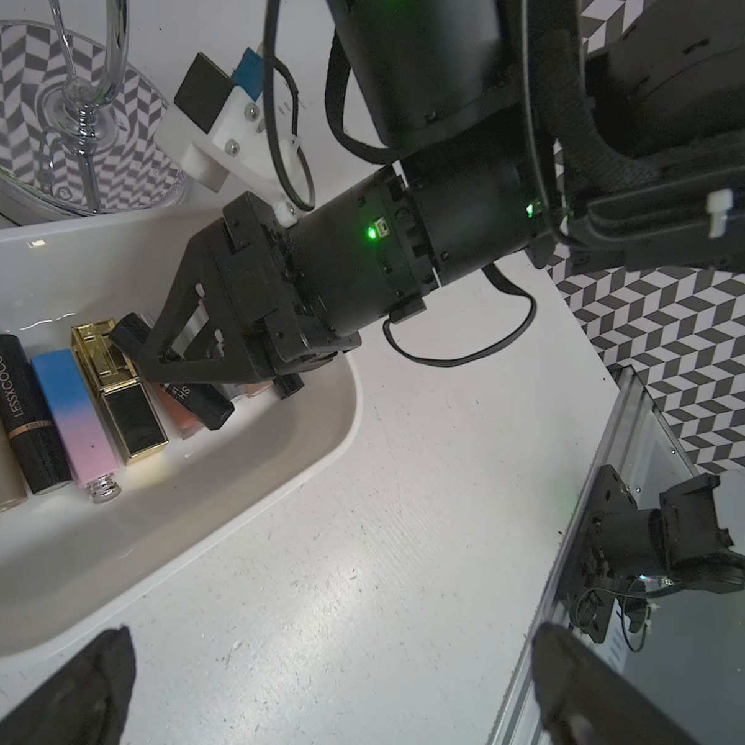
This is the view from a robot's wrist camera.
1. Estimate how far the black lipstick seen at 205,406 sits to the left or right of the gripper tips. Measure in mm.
Close to 64 mm left.
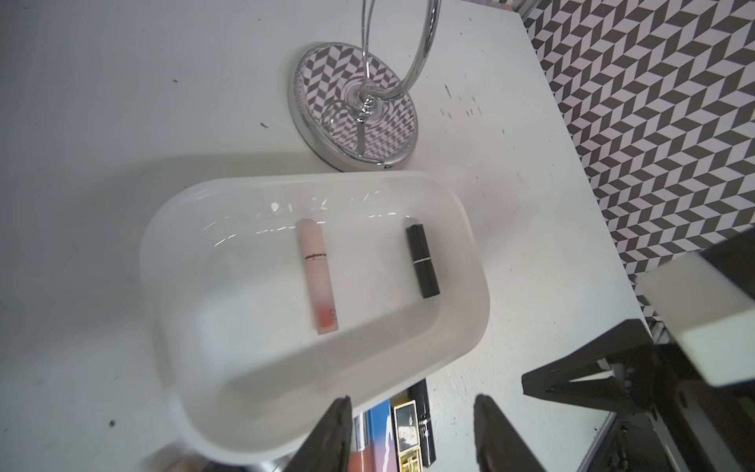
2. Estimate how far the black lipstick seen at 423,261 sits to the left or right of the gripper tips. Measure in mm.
Close to 26 mm right.
